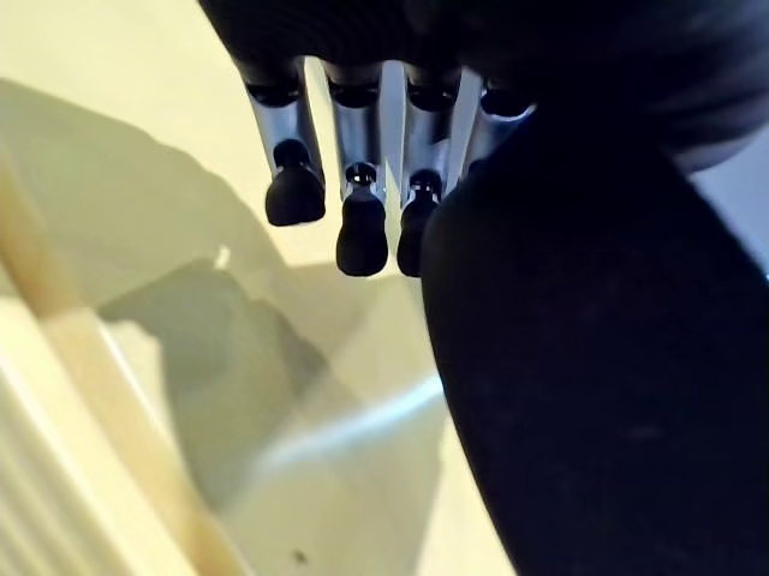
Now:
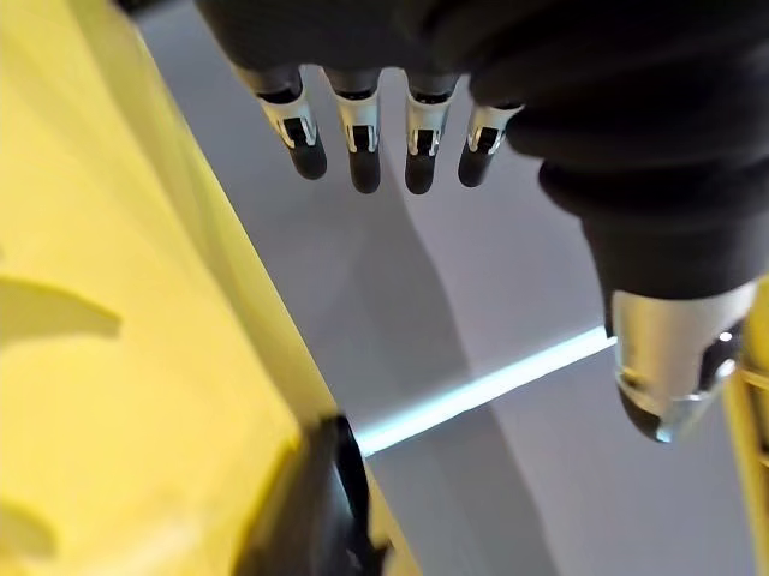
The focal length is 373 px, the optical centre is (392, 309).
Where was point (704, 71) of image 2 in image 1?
on the gripper
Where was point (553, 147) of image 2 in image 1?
on the gripper
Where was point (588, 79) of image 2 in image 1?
on the gripper
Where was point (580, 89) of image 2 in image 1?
on the gripper
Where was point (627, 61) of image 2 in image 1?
on the gripper
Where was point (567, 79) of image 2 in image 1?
on the gripper
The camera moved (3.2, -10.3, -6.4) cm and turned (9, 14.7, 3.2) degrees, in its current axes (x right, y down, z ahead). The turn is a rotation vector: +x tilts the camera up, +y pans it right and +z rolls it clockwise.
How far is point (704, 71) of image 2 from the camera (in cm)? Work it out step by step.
In image 1: it moves with the camera, so can't triangulate
Estimated depth: about 4.8 cm
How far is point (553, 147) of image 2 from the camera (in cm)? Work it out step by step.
In image 1: it moves with the camera, so can't triangulate
Estimated depth: about 6.3 cm
